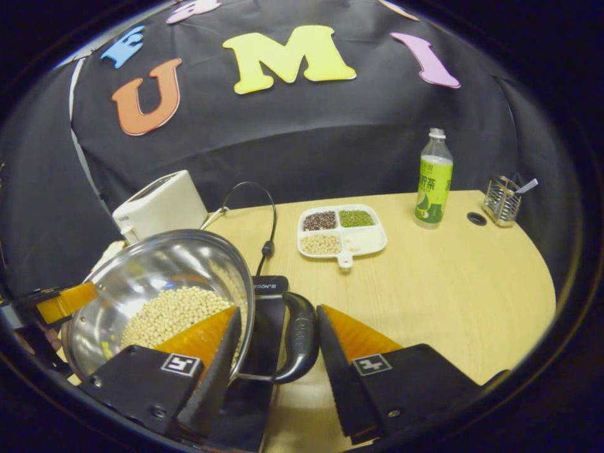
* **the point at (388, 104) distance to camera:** 0.45 m
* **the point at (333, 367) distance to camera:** 0.08 m
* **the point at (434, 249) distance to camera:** 0.31 m
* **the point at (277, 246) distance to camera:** 0.38 m
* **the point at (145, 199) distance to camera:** 0.28 m
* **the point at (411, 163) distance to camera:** 0.55 m
